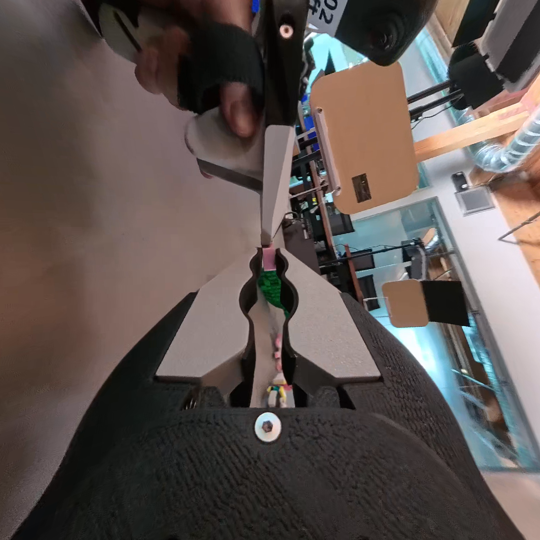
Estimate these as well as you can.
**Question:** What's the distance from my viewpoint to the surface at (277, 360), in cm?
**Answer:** 36.6 centimetres.

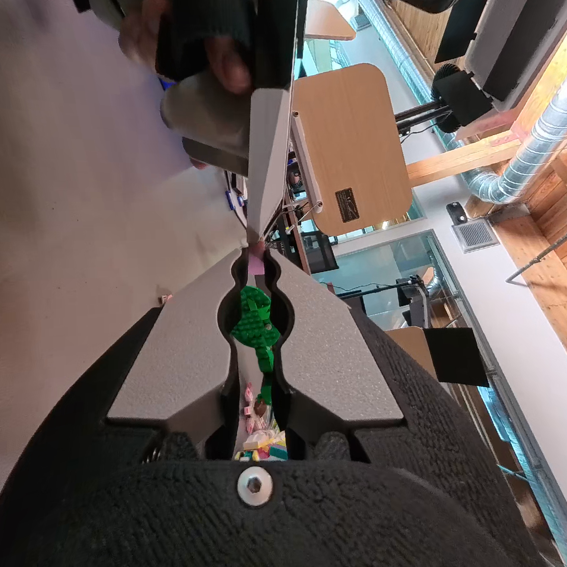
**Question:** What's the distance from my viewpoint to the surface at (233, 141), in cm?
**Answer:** 13.1 centimetres.

